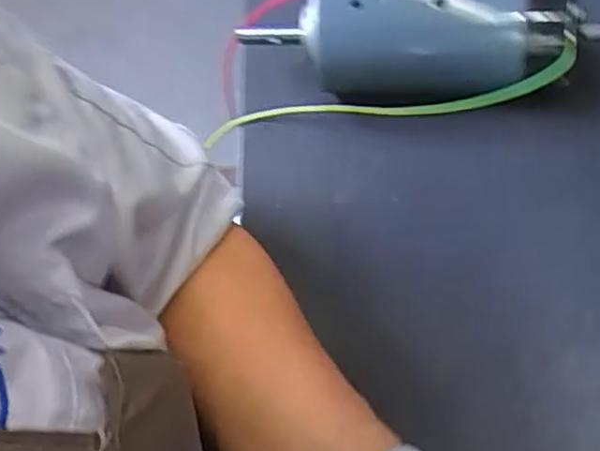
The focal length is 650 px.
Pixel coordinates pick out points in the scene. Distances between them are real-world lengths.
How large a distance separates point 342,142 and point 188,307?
0.579 ft

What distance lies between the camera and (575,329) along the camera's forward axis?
0.34 meters

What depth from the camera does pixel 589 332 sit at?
0.34 m

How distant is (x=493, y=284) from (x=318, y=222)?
116 mm

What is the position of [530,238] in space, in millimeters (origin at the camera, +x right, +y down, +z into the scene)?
(136, 8, 368)

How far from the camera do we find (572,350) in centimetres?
33.3

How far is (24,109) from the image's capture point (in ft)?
0.61

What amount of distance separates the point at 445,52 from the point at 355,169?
9.3 centimetres

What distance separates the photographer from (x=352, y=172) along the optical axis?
16.70 inches

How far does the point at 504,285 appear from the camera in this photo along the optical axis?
36.1cm

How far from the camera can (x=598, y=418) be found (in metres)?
0.32

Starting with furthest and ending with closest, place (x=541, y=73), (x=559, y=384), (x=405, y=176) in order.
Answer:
(x=405, y=176) > (x=541, y=73) > (x=559, y=384)

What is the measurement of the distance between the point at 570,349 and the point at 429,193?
128mm

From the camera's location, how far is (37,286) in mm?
198

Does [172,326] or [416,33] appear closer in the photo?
[172,326]

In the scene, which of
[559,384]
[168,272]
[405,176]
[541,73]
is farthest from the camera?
[405,176]

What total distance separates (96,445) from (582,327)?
25.9 cm

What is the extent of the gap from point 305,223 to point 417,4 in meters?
0.15

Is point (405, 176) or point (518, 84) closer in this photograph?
point (518, 84)

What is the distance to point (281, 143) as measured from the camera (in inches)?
17.35

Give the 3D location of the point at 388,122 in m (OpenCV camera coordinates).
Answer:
(0.058, -0.067, 0.420)

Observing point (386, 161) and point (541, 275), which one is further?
point (386, 161)

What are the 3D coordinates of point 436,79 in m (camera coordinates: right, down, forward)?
(0.087, -0.094, 0.408)
